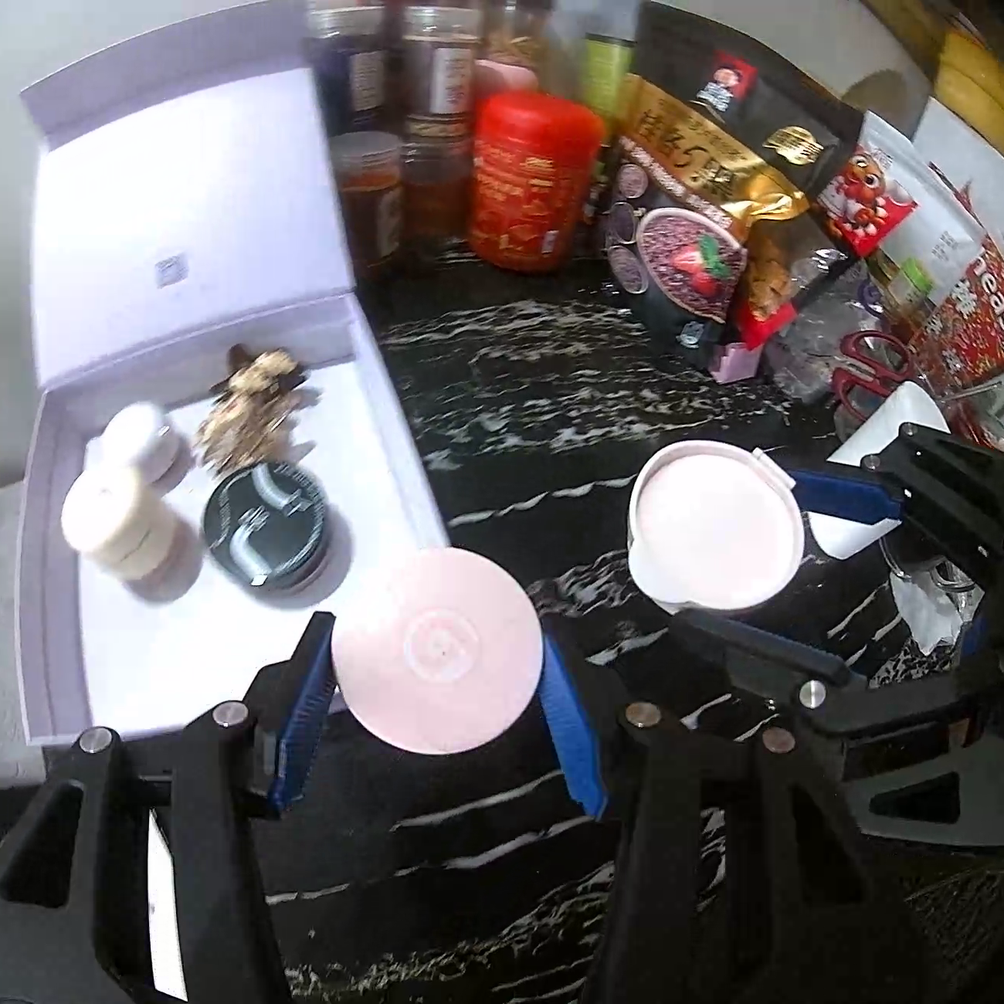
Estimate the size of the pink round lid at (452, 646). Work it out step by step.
Real size ≈ 4.9 cm
Opposite edges: (343, 698), (533, 608)
Size in the image = √((533 − 343)² + (698 − 608)²) = 210 px
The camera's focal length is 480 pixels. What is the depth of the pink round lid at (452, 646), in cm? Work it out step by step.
Distance = focal length × real size / size in the image = 480 × 4.9 / 210 = 11.2 cm
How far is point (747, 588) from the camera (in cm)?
11.7
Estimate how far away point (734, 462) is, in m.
0.14
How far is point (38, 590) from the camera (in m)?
0.19
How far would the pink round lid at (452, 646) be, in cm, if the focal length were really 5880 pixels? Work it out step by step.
Distance = focal length × real size / size in the image = 5880 × 4.9 / 210 = 137.2 cm
